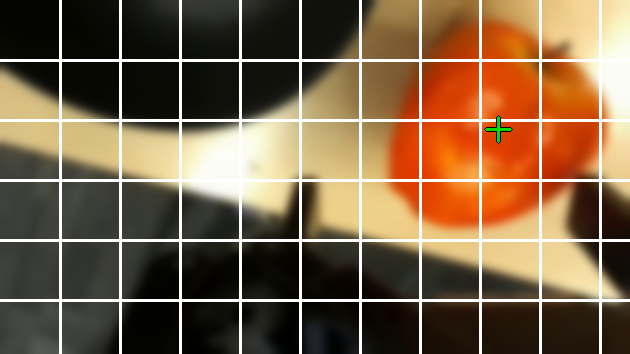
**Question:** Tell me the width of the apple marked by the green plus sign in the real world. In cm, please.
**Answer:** 8.2 cm

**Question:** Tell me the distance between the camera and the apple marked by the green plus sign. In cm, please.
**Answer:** 15.3 cm

